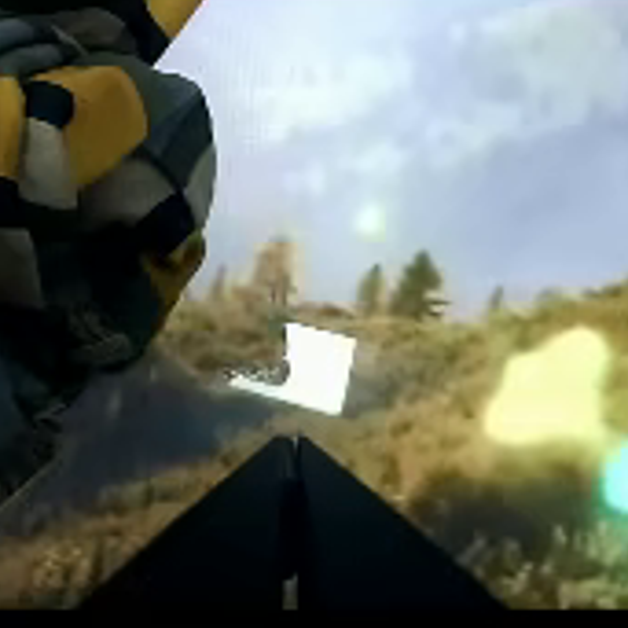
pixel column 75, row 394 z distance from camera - 33 centimeters
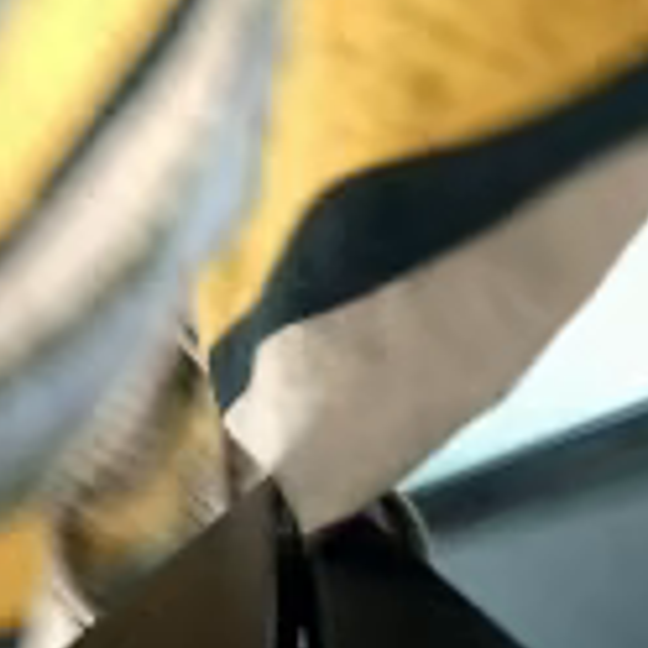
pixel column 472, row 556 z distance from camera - 33 centimeters
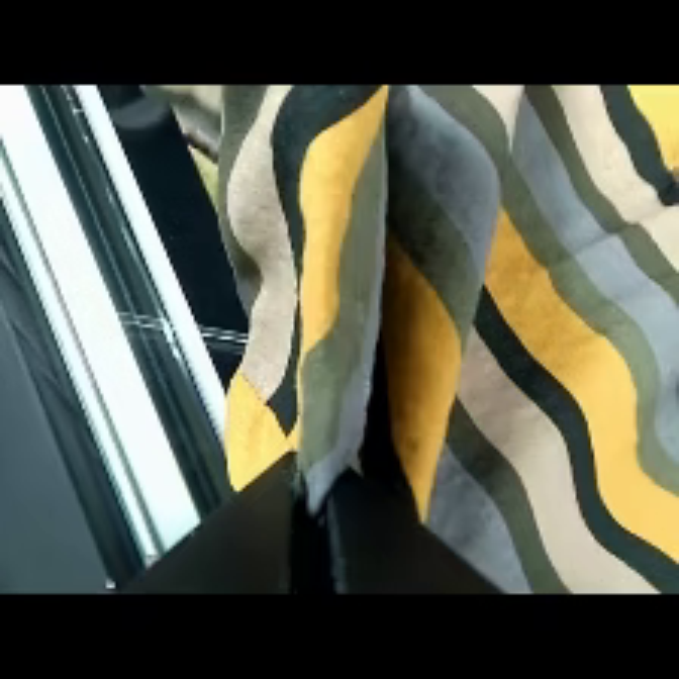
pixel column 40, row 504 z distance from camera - 41 centimeters
